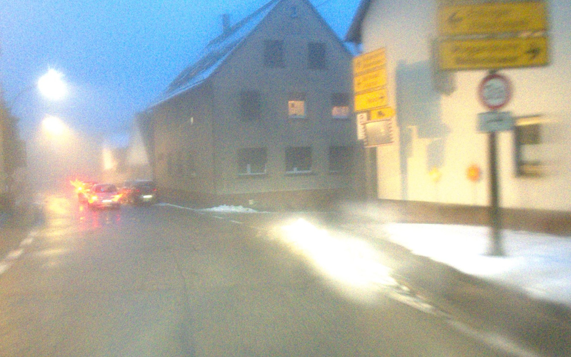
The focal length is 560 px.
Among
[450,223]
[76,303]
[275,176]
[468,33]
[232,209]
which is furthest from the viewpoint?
[275,176]

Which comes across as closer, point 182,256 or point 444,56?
point 444,56

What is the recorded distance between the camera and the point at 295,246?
40.7 feet

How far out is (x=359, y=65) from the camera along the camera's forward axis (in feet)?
54.0

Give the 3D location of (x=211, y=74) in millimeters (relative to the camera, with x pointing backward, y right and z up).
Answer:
(-29685, -3954, 5311)

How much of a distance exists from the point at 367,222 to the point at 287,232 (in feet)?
10.5

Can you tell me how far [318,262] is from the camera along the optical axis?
1071cm

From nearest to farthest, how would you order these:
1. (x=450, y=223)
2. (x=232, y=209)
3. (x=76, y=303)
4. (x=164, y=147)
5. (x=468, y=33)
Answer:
(x=76, y=303) < (x=468, y=33) < (x=450, y=223) < (x=232, y=209) < (x=164, y=147)

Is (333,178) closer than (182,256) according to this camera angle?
No

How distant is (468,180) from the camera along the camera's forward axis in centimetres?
1449

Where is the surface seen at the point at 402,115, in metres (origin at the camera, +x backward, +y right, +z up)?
(-16.60, 3.47, 1.78)

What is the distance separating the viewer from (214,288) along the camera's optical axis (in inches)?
323

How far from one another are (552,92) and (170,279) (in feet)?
29.5

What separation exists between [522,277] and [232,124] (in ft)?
76.2

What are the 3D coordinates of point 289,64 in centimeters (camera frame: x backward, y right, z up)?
(-3144, 22, 612)

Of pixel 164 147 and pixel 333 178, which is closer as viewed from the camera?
pixel 333 178

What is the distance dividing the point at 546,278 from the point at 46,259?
9.22m

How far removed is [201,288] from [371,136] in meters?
8.72

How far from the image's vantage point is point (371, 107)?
15999 mm

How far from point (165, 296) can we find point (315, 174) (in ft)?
82.4

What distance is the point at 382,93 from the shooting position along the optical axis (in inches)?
606

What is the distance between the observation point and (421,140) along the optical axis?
628 inches

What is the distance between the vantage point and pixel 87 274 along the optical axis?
931cm
